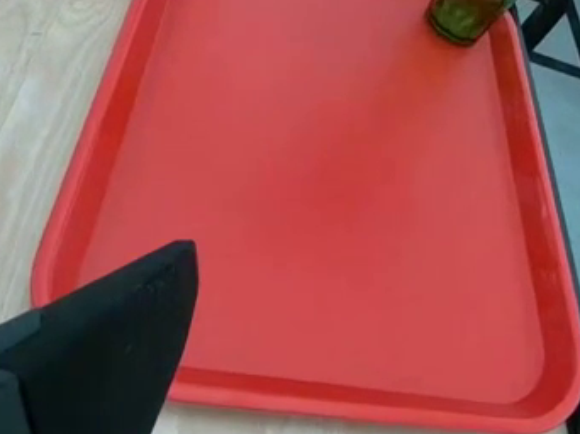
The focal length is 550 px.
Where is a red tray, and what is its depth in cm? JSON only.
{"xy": [312, 139], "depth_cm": 41.3}
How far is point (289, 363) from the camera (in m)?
0.317
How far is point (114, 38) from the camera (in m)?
0.401
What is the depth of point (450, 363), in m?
0.352
